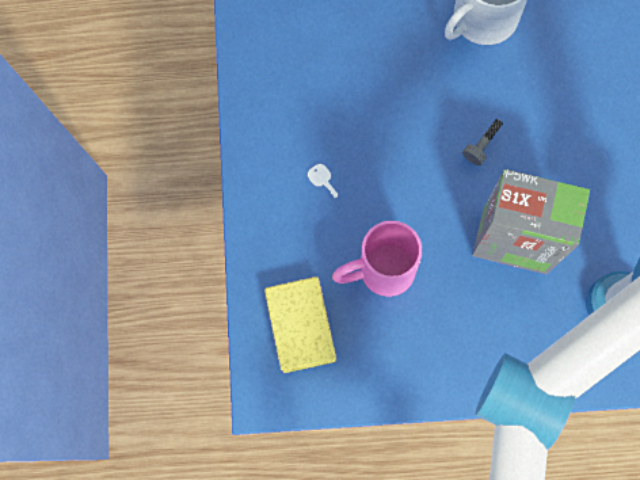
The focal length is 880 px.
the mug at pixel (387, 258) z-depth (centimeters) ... 108
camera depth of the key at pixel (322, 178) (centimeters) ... 111
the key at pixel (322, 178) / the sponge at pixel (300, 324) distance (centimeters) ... 19
